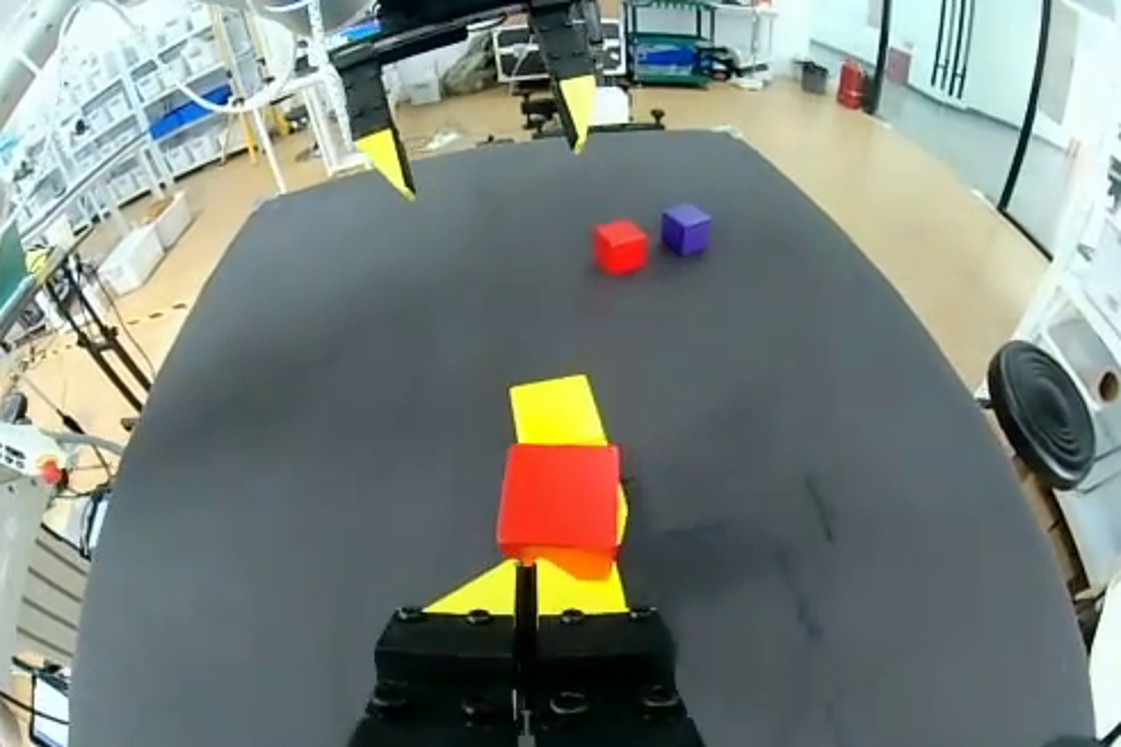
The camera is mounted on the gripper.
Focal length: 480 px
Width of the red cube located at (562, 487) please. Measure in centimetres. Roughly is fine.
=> 3 centimeters
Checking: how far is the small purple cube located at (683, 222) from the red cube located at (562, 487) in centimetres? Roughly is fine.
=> 31 centimeters
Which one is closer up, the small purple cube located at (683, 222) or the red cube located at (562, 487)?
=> the red cube
